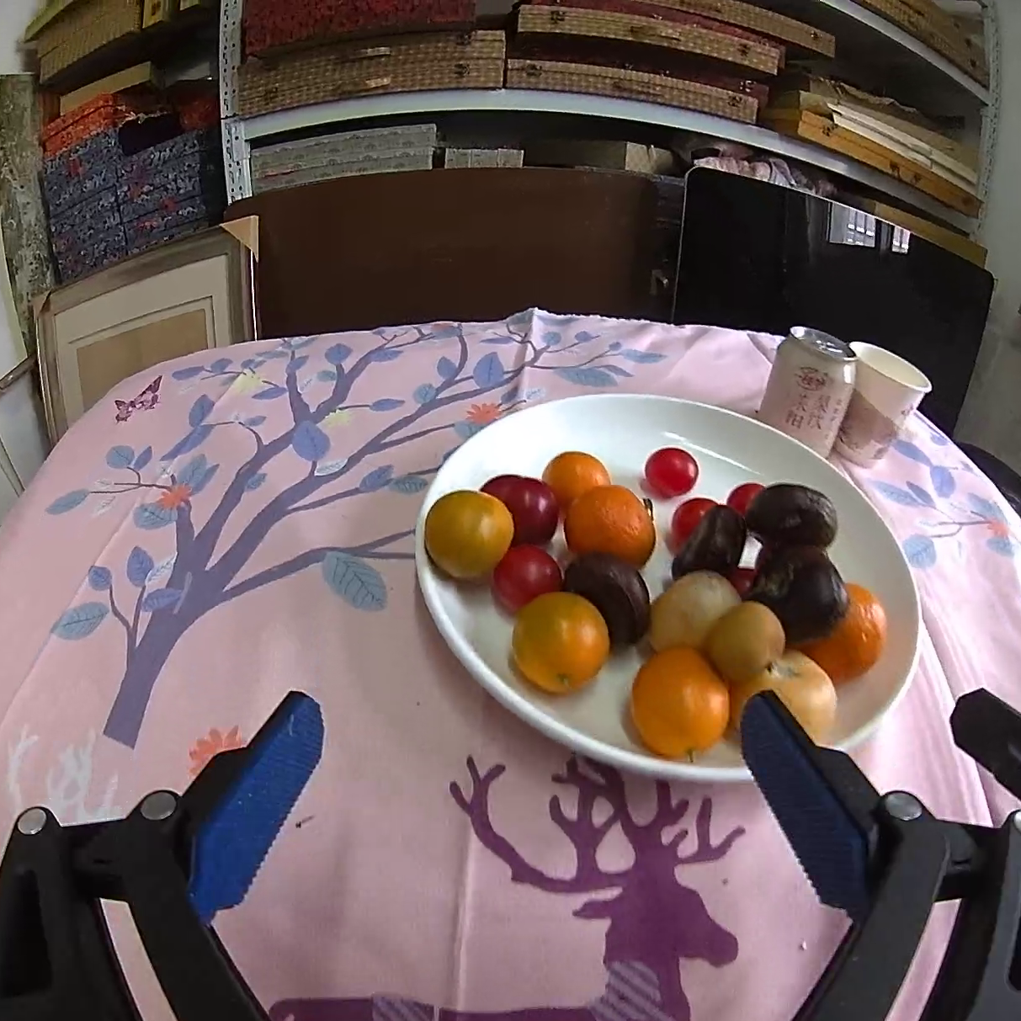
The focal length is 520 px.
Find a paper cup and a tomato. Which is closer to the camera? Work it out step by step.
Paper cup: at (890, 385), depth ≈ 29.2 cm
Tomato: at (526, 571), depth ≈ 21.5 cm
Depths: 21.5 < 29.2
Closer to the camera: tomato
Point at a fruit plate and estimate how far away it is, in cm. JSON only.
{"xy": [736, 449], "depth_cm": 31.6}
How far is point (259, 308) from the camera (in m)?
0.877
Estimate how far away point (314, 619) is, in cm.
22.7
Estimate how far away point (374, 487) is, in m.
0.300
